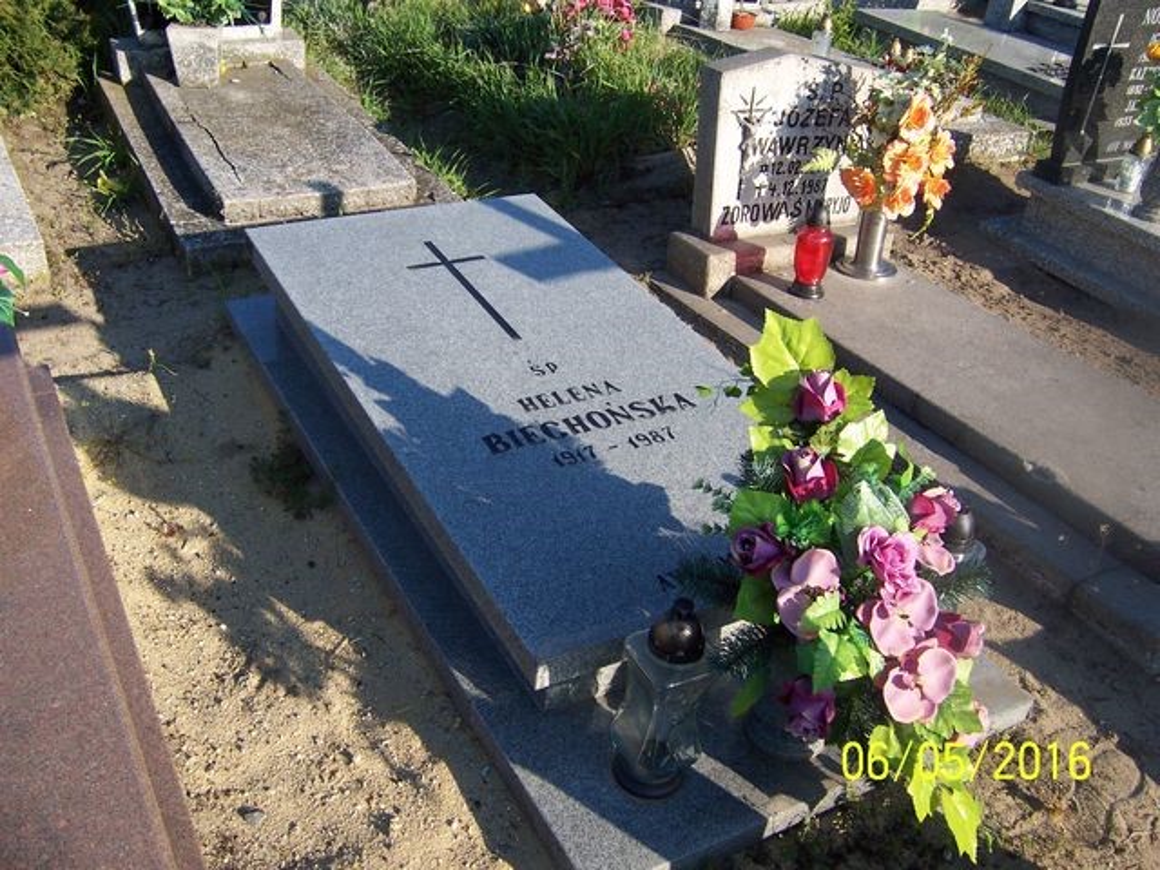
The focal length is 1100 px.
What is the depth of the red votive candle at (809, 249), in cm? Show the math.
Opposite edges: (818, 199), (808, 298)
Real size ≈ 24.6 cm
Size in the image = √((818 - 808)² + (298 - 199)²) = 100 px
Distance = focal length · real size / size in the image = 1100 · 24.6 / 100 = 270.6 cm
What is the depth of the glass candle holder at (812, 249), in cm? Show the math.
Opposite edges: (819, 199), (807, 298)
Real size ≈ 24.7 cm
Size in the image = √((819 - 807)² + (298 - 199)²) = 100 px
Distance = focal length · real size / size in the image = 1100 · 24.7 / 100 = 271.7 cm
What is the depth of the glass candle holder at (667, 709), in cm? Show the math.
Opposite edges: (679, 597), (647, 798)
Real size ≈ 29.7 cm
Size in the image = √((679 - 647)² + (798 - 597)²) = 204 px
Distance = focal length · real size / size in the image = 1100 · 29.7 / 204 = 160.1 cm
